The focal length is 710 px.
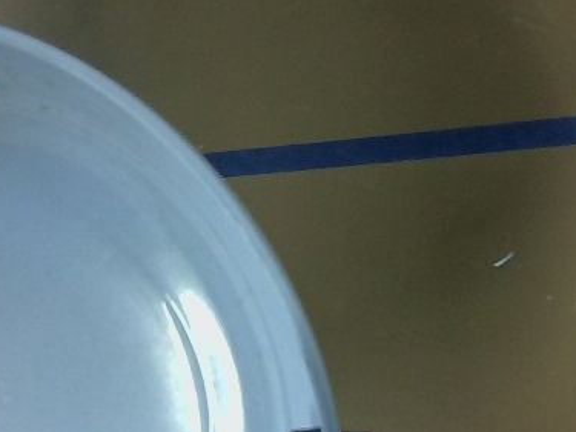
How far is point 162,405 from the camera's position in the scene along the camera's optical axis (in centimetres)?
20.5

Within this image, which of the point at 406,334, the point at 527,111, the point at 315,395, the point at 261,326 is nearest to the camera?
the point at 315,395

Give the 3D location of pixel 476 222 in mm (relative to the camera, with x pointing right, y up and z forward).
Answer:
(69, -2, 262)

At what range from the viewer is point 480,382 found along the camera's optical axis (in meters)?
0.274

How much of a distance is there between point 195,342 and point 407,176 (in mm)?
104

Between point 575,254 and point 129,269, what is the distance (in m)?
0.160

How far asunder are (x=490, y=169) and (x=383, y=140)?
40 mm

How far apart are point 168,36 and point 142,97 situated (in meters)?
0.025

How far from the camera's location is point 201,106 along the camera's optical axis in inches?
10.40

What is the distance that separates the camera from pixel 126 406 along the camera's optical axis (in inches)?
8.11

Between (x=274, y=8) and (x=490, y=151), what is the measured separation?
93mm

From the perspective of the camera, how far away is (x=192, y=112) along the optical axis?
0.265 m

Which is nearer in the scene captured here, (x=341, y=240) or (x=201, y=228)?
(x=201, y=228)

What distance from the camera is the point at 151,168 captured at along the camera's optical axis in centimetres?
20.3

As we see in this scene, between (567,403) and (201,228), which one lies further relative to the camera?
(567,403)

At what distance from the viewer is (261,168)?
26.6 cm

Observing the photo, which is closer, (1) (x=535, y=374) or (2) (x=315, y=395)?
(2) (x=315, y=395)

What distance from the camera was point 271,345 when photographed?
0.191m

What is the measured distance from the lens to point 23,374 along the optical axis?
208 millimetres

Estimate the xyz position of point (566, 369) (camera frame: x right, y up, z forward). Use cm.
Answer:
(10.4, -5.8, 27.0)

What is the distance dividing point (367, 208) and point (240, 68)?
69 millimetres

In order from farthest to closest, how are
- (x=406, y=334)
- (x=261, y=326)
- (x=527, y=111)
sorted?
(x=406, y=334), (x=527, y=111), (x=261, y=326)

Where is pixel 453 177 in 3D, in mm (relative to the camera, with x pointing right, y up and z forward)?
(60, 14, 260)
